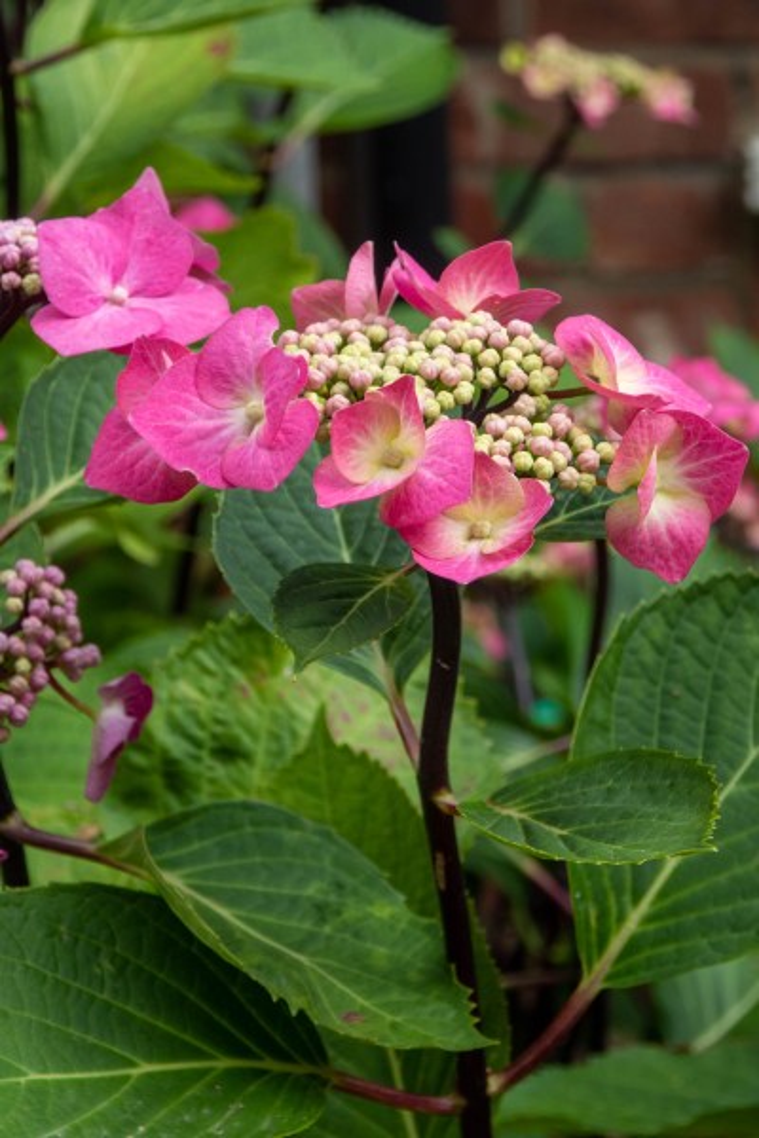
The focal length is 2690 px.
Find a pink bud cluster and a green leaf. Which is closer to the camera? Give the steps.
Pink bud cluster: pixel (598, 80), depth: about 121.7 cm
Green leaf: pixel (306, 920), depth: about 59.2 cm
Comparison: 59.2 < 121.7
Closer to the camera: green leaf
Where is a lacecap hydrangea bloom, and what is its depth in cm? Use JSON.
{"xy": [433, 418], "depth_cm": 52.3}
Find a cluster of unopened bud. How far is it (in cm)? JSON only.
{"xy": [462, 387], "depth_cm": 53.3}
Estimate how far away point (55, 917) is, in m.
0.581
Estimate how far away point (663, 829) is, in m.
0.538
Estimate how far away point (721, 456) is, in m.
0.528
